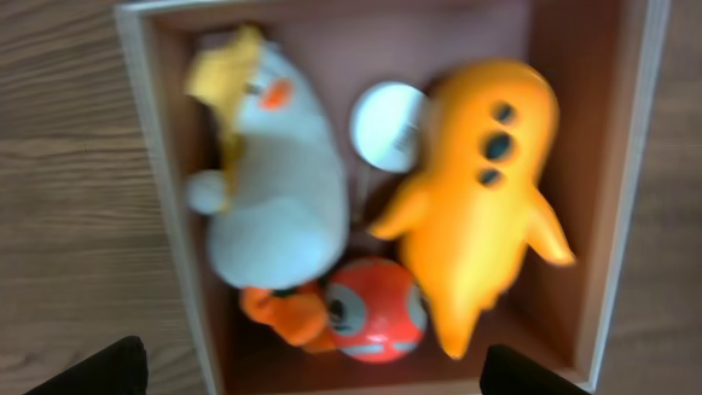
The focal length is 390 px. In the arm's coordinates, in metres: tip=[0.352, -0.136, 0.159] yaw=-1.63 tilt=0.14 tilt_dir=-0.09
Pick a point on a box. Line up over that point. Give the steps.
Box: at (357, 42)
Going straight down, the gripper lands at: (314, 224)
Error right in the picture ≈ 0.024 m
Error up in the picture ≈ 0.088 m
Picture right, in the arm's axes = (cos(yaw), sin(yaw)) = (cos(-1.63), sin(-1.63)) = (-0.059, -0.998)
Picture up, in the arm's axes = (-sin(yaw), cos(yaw)) = (0.998, -0.059)
Move = error right * picture right + error up * picture up = 0.024 * (-0.059, -0.998) + 0.088 * (0.998, -0.059) = (0.086, -0.029) m
New position = tip + move = (0.352, -0.136) + (0.086, -0.029) = (0.438, -0.165) m
Length of the move = sqrt(0.086^2 + (-0.029)^2) = 0.091 m
Lined up already (within 0.02 m)? 0.091 >= 0.02, so no
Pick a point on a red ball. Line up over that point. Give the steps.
Red ball: at (372, 291)
Going straight down, the gripper lands at: (314, 224)
Error right in the picture ≈ 0.031 m
Error up in the picture ≈ -0.037 m
Picture right, in the arm's axes = (cos(yaw), sin(yaw)) = (cos(-1.63), sin(-1.63)) = (-0.059, -0.998)
Picture up, in the arm's axes = (-sin(yaw), cos(yaw)) = (0.998, -0.059)
Move = error right * picture right + error up * picture up = 0.031 * (-0.059, -0.998) + (-0.037) * (0.998, -0.059) = (-0.039, -0.029) m
New position = tip + move = (0.352, -0.136) + (-0.039, -0.029) = (0.313, -0.165) m
Length of the move = sqrt((-0.039)^2 + (-0.029)^2) = 0.049 m
Lined up already (within 0.02 m)? 0.049 >= 0.02, so no
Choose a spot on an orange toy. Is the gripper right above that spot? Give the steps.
Orange toy: at (469, 211)
Going straight down, the gripper lands at: (314, 224)
Error right in the picture ≈ 0.075 m
Error up in the picture ≈ 0.006 m
Picture right, in the arm's axes = (cos(yaw), sin(yaw)) = (cos(-1.63), sin(-1.63)) = (-0.059, -0.998)
Picture up, in the arm's axes = (-sin(yaw), cos(yaw)) = (0.998, -0.059)
Move = error right * picture right + error up * picture up = 0.075 * (-0.059, -0.998) + 0.006 * (0.998, -0.059) = (0.002, -0.075) m
New position = tip + move = (0.352, -0.136) + (0.002, -0.075) = (0.354, -0.211) m
Length of the move = sqrt(0.002^2 + (-0.075)^2) = 0.075 m
Lined up (within 0.02 m)? 0.075 >= 0.02, so no
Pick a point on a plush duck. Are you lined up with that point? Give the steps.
Plush duck: at (273, 198)
Going straight down, the gripper lands at: (314, 224)
Error right in the picture ≈ -0.020 m
Error up in the picture ≈ 0.012 m
Picture right, in the arm's axes = (cos(yaw), sin(yaw)) = (cos(-1.63), sin(-1.63)) = (-0.059, -0.998)
Picture up, in the arm's axes = (-sin(yaw), cos(yaw)) = (0.998, -0.059)
Move = error right * picture right + error up * picture up = -0.020 * (-0.059, -0.998) + 0.012 * (0.998, -0.059) = (0.013, 0.019) m
New position = tip + move = (0.352, -0.136) + (0.013, 0.019) = (0.365, -0.117) m
Length of the move = sqrt(0.013^2 + 0.019^2) = 0.023 m
Lined up (within 0.02 m)? 0.023 >= 0.02, so no
